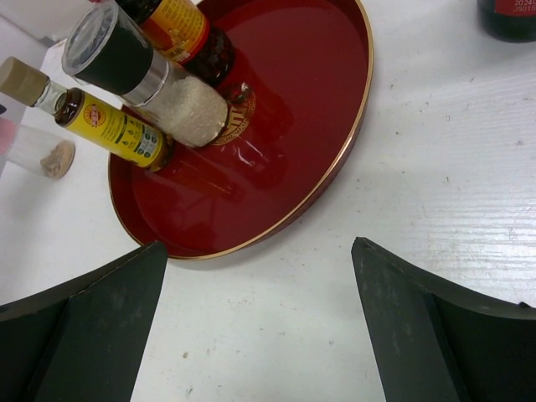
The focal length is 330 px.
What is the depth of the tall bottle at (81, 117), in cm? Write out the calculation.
Physical span ≈ 3.5 cm
Edges: (74, 132), (93, 96)
Span in the image = √((93 − 74)² + (132 − 96)²) = 41 px
Depth = focal length × physical span / span in the image = 330 × 3.5 / 41 = 28.2 cm
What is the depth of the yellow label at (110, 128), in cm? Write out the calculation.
Physical span ≈ 8.2 cm
Edges: (78, 111), (158, 154)
Span in the image = √((158 − 78)² + (154 − 111)²) = 91 px
Depth = focal length × physical span / span in the image = 330 × 8.2 / 91 = 29.7 cm
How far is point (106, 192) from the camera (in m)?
0.405
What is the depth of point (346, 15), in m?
0.285
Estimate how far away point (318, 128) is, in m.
0.266
